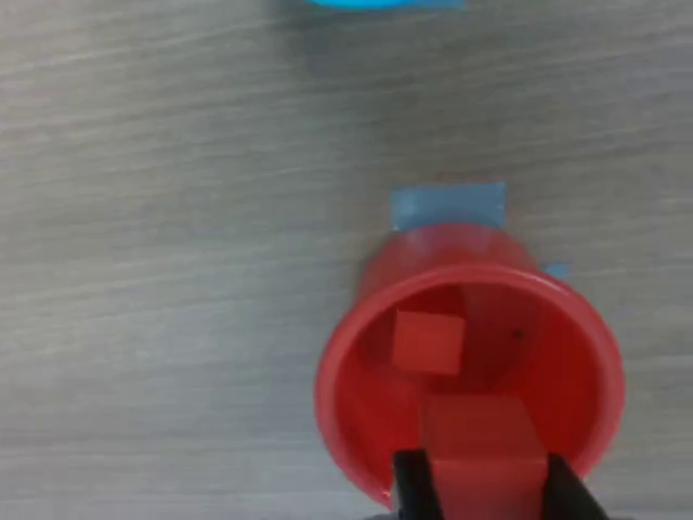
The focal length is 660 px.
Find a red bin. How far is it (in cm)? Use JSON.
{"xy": [456, 313], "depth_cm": 25.1}
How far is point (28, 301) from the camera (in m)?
0.288
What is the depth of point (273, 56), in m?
0.246
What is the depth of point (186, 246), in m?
0.274
